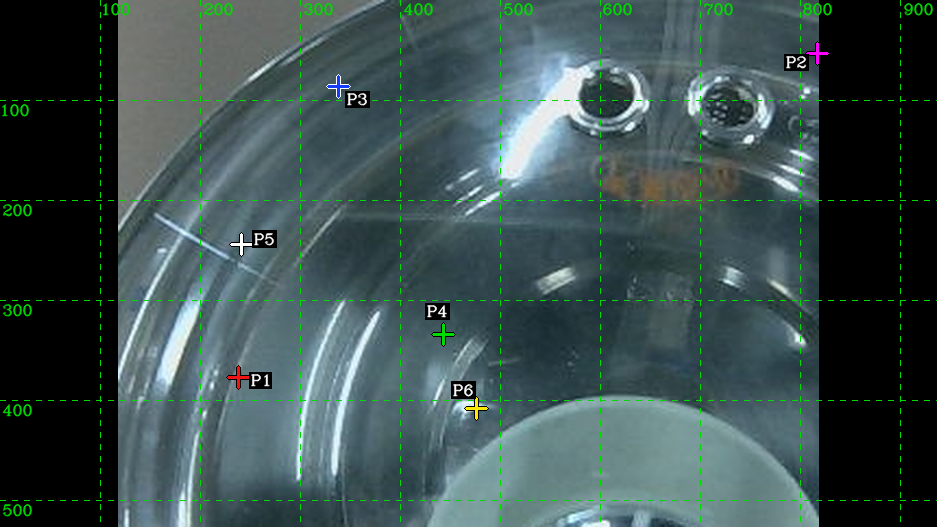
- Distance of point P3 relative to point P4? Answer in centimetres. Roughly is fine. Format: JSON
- {"estimate_cm": 10}
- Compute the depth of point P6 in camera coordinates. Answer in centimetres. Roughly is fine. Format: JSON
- {"estimate_cm": 30}
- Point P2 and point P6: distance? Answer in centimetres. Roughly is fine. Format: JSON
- {"estimate_cm": 15}
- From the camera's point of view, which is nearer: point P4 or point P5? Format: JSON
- {"estimate": "point P5"}
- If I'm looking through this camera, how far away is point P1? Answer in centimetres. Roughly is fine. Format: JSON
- {"estimate_cm": 24}
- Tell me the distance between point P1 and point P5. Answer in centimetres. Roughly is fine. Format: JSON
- {"estimate_cm": 3}
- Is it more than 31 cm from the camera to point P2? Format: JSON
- {"estimate": false}
